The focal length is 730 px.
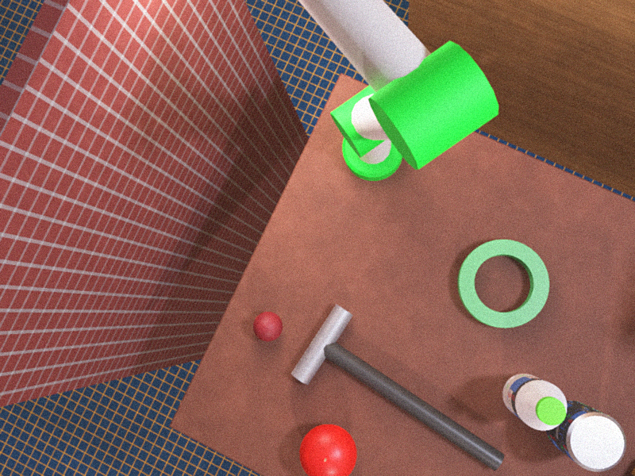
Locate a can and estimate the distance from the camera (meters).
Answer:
(589, 437), 0.821 meters

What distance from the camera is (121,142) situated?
2.605 ft

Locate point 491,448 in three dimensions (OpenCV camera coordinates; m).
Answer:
(0.223, 0.269, 0.928)

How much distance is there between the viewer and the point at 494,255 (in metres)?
0.949

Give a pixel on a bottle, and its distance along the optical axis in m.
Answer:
[535,401], 0.811 m

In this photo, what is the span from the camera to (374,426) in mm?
965

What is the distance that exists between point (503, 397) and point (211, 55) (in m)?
0.580

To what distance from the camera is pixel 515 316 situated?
938 mm

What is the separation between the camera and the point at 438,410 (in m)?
0.946

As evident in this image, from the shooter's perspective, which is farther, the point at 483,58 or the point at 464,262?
the point at 483,58

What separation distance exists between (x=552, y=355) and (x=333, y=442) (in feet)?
1.010

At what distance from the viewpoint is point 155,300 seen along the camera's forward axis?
1151 millimetres

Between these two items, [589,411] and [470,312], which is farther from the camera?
[470,312]

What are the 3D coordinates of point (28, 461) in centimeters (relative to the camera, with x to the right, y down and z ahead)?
(-77.5, 60.0, 195.0)

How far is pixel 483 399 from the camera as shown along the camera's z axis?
95.5cm

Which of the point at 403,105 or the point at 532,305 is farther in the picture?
the point at 532,305

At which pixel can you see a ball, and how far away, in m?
(267, 326), 0.953 m

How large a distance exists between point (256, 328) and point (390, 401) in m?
0.199

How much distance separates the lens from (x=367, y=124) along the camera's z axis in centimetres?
69.2

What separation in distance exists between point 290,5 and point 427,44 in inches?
24.55
